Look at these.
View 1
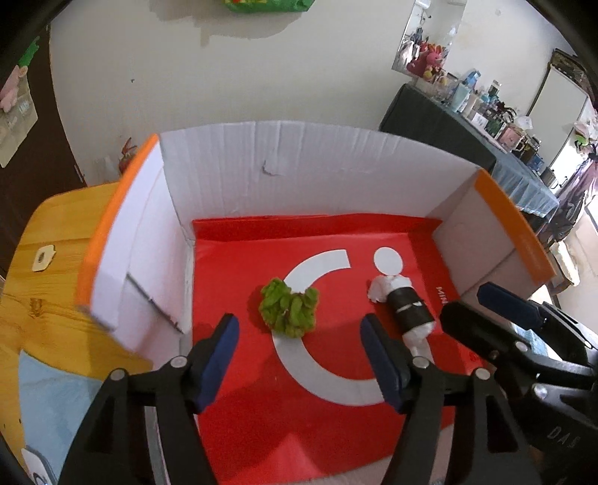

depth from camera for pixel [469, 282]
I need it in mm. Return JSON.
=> {"estimate_mm": 189}
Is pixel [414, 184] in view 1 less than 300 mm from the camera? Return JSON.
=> {"estimate": true}
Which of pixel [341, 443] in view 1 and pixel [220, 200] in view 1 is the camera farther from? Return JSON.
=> {"estimate": "pixel [220, 200] in view 1"}
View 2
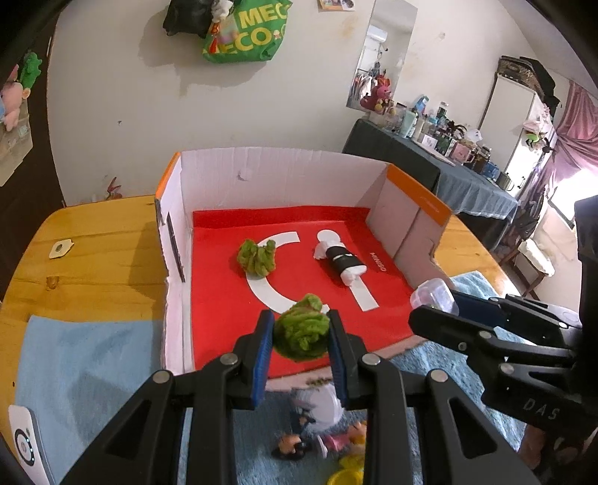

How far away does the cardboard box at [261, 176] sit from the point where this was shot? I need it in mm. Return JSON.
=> {"estimate_mm": 260}
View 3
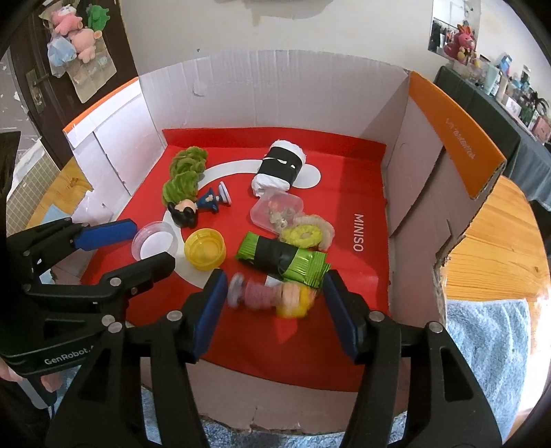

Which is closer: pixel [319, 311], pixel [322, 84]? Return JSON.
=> {"estimate": "pixel [319, 311]"}
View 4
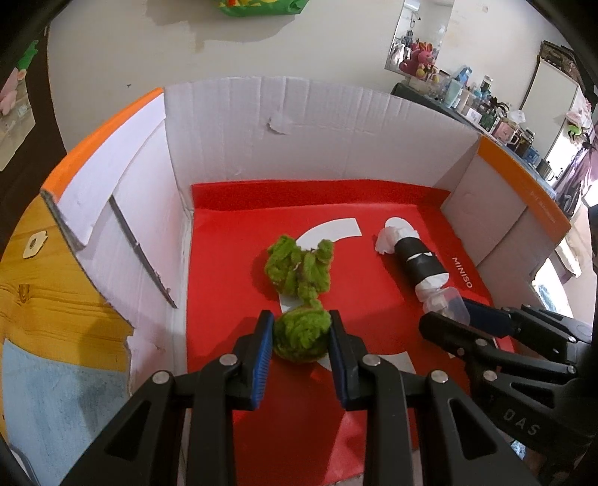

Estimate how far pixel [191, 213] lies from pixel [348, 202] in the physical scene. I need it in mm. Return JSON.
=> {"estimate_mm": 136}
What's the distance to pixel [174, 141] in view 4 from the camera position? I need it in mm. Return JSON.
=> {"estimate_mm": 122}
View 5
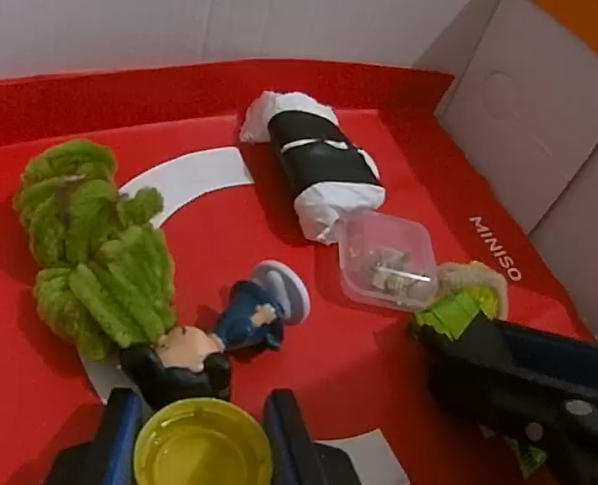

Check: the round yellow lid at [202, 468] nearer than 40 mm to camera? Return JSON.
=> {"estimate": false}
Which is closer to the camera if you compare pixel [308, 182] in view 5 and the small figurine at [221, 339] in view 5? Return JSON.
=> {"estimate": "small figurine at [221, 339] in view 5"}
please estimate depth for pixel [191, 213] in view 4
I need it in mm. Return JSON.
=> {"estimate_mm": 167}
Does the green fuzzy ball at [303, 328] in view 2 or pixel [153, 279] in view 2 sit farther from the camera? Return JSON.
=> {"estimate": "pixel [153, 279] in view 2"}
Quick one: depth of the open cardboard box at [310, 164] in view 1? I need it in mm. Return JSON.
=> {"estimate_mm": 154}
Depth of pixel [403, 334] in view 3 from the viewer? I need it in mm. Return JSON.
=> {"estimate_mm": 66}
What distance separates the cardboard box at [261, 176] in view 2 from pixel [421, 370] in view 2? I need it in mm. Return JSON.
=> {"estimate_mm": 281}
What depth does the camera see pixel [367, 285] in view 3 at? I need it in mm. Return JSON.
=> {"estimate_mm": 128}
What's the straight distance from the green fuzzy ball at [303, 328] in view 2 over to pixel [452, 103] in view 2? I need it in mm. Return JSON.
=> {"estimate_mm": 1860}
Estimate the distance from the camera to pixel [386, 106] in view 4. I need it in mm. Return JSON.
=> {"estimate_mm": 135}
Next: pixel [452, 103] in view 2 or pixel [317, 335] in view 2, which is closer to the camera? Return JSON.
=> {"estimate": "pixel [317, 335] in view 2"}
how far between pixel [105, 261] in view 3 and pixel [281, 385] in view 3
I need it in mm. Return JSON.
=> {"estimate_mm": 179}
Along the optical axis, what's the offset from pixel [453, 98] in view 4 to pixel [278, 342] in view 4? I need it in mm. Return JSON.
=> {"estimate_mm": -565}
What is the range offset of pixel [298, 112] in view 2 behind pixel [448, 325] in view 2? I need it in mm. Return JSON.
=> {"estimate_mm": 929}
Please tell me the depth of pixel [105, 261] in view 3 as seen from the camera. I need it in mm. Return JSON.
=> {"estimate_mm": 150}
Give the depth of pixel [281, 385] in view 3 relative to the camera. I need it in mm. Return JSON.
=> {"estimate_mm": 93}
